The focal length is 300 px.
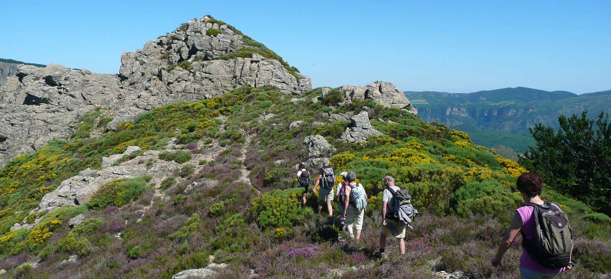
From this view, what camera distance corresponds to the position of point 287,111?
2676 cm

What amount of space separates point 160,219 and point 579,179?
75.3 feet

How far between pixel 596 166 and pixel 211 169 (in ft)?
77.6

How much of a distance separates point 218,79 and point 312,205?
97.4 feet

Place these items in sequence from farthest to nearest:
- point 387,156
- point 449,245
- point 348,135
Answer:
point 348,135 > point 387,156 > point 449,245

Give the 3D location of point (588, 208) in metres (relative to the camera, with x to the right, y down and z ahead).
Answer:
(10.55, 2.58, 11.21)

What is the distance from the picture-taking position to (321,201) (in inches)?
389

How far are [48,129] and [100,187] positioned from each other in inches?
919

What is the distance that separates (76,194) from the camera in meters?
15.9

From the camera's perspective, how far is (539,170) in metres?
18.5

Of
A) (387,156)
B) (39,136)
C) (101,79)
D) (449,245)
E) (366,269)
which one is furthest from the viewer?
(101,79)

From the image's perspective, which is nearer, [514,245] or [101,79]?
[514,245]

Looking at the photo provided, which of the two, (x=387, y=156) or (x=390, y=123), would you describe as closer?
(x=387, y=156)

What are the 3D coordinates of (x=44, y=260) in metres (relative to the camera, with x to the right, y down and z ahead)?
(-9.19, 4.28, 10.80)

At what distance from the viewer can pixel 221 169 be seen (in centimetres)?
1690

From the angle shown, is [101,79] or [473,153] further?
[101,79]

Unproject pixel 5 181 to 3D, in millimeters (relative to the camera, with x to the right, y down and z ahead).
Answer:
(-23815, 3309, 24280)

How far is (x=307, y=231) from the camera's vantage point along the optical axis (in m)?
8.84

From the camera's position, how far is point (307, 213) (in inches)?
386

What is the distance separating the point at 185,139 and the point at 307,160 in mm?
11632

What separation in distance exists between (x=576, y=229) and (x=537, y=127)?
18.5 meters

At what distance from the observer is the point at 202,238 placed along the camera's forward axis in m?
9.73

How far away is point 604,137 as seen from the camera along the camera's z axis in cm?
1957
